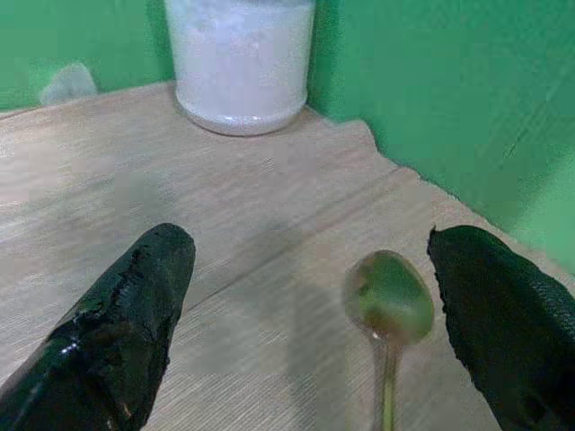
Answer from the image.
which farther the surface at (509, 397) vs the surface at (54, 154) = surface at (54, 154)
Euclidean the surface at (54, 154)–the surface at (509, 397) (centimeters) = 27.9
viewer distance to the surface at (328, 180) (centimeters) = 24.6
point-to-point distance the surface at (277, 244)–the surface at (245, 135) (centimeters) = 11.2
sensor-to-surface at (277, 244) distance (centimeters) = 20.3
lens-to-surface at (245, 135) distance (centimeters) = 28.0
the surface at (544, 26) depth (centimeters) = 16.3
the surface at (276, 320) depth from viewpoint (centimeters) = 17.0
